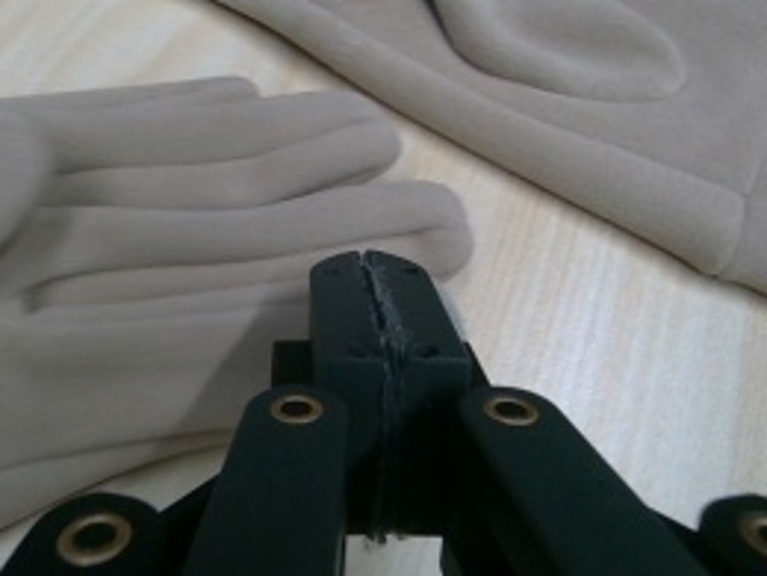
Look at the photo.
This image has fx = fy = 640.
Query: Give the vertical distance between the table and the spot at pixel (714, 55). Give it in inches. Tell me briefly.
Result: The spot at pixel (714, 55) is 0.0 inches above the table.
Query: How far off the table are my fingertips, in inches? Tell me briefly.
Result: The tool tip's height over the table is 0.6 inches.
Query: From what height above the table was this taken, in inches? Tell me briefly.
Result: The camera is 4.6 inches above the table.
